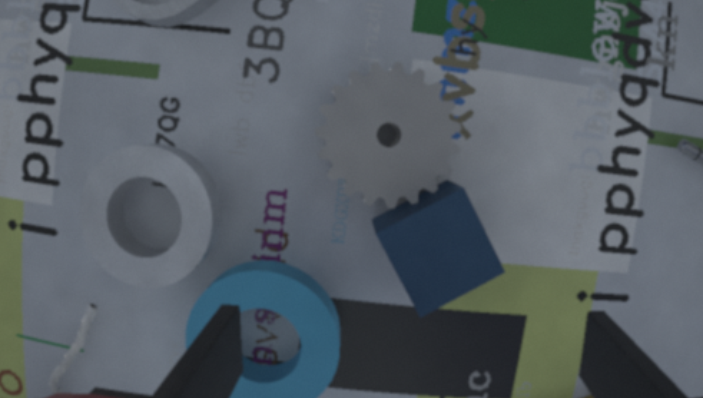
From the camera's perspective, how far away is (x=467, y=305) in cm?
24.9

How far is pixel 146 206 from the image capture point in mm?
242

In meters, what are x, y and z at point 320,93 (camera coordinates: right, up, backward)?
(-0.013, 0.042, -0.238)

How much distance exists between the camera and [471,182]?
24.2 centimetres

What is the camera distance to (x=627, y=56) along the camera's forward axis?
0.237 metres

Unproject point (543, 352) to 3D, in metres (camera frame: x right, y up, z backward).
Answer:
(0.085, -0.070, -0.252)

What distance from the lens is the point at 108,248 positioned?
22.5cm

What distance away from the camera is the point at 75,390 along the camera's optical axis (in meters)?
0.252

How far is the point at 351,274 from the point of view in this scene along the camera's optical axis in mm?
246

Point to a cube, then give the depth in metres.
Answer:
(437, 246), 0.210 metres

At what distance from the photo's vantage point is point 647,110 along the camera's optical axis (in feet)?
0.786
